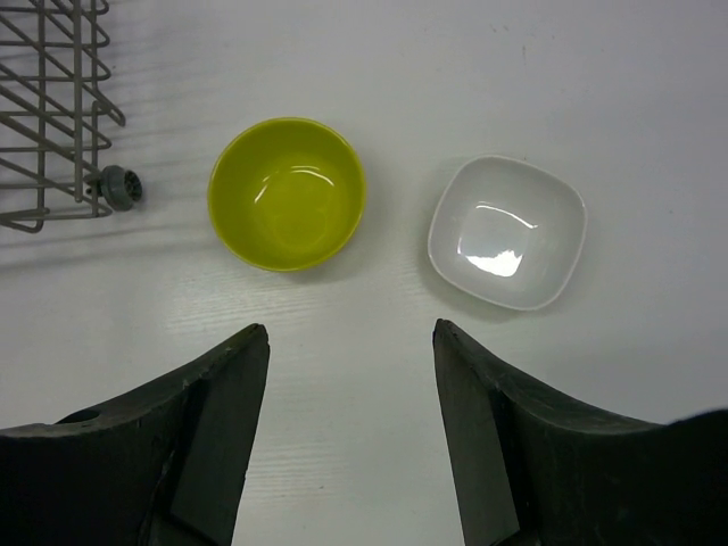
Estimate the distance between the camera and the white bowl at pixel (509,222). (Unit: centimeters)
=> 34.8 cm
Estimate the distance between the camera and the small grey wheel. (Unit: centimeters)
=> 33.7 cm
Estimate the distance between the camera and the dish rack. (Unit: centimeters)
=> 36.3 cm
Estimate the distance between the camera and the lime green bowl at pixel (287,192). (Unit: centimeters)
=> 35.9 cm
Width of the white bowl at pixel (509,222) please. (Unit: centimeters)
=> 10.5 cm
